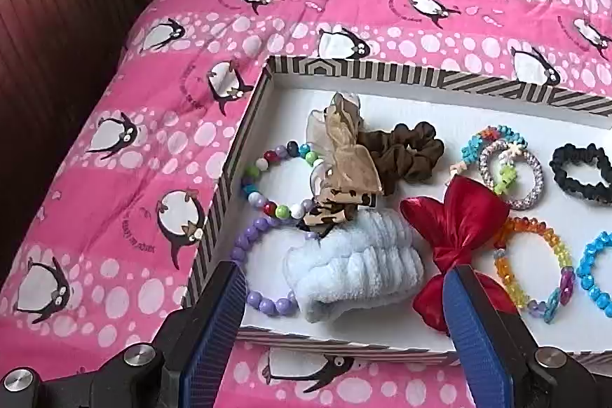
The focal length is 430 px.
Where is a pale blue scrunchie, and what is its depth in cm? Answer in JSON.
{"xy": [355, 265], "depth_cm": 21.8}
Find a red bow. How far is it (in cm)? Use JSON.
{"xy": [453, 235], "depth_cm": 26.4}
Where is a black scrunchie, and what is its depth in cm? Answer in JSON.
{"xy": [587, 171], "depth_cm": 32.4}
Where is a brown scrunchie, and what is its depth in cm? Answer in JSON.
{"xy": [404, 150], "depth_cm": 30.3}
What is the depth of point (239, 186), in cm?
29.8
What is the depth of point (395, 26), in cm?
41.8
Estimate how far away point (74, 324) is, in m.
0.233
